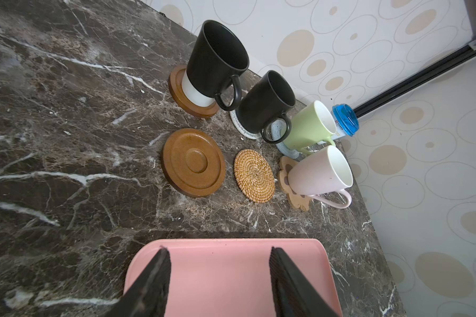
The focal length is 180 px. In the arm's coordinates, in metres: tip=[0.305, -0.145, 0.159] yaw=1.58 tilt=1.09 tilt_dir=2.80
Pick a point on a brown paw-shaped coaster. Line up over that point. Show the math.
Brown paw-shaped coaster: at (298, 200)
Going straight down, the gripper lands at: (145, 266)
Gap right in the image: about 0.309 m
Gap up in the image: about 0.119 m
Image right, in the arm's axes = (cos(yaw), sin(yaw)) = (cos(1.58), sin(1.58)) = (-0.009, 1.000)
Image up, in the arm's axes = (-sin(yaw), cos(yaw)) = (-1.000, -0.009)
Move = gap right * image right + gap up * image up = 0.309 * (-0.009, 1.000) + 0.119 * (-1.000, -0.009) = (-0.122, 0.308) m
New position = tip + move = (0.305, -0.145) + (-0.122, 0.308) = (0.183, 0.163) m
Length of the move = sqrt((-0.122)^2 + 0.308^2) = 0.331 m
Lined up before moving (within 0.02 m)? 0.331 >= 0.02, so no
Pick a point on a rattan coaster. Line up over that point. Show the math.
Rattan coaster: at (252, 169)
Going straight down, the gripper lands at: (145, 266)
Gap right in the image: about 0.176 m
Gap up in the image: about 0.157 m
Image right, in the arm's axes = (cos(yaw), sin(yaw)) = (cos(1.58), sin(1.58)) = (-0.009, 1.000)
Image up, in the arm's axes = (-sin(yaw), cos(yaw)) = (-1.000, -0.009)
Move = gap right * image right + gap up * image up = 0.176 * (-0.009, 1.000) + 0.157 * (-1.000, -0.009) = (-0.159, 0.175) m
New position = tip + move = (0.305, -0.145) + (-0.159, 0.175) = (0.146, 0.030) m
Length of the move = sqrt((-0.159)^2 + 0.175^2) = 0.236 m
Lined up before moving (within 0.02 m)? 0.236 >= 0.02, so no
